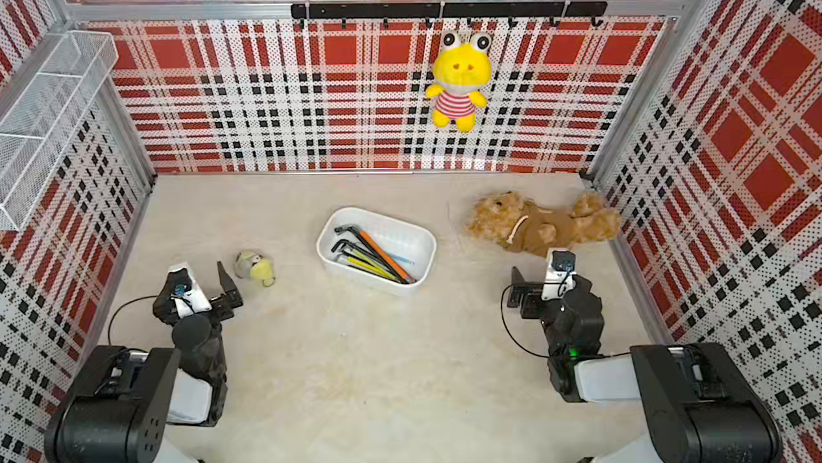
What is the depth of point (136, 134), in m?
1.183
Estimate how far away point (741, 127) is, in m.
0.816
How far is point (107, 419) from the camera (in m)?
0.461
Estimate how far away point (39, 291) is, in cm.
86.3
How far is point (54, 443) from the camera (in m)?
0.451
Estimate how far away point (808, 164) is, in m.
0.701
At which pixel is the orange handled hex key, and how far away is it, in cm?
(364, 236), 109.1 cm
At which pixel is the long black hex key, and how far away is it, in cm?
(374, 259), 105.7 cm
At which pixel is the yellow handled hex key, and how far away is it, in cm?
(355, 262), 106.0 cm
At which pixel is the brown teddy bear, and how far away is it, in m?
(506, 219), 1.030 m
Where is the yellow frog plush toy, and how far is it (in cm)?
(462, 64), 93.1 cm
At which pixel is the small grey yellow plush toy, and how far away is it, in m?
(248, 264), 1.006 m
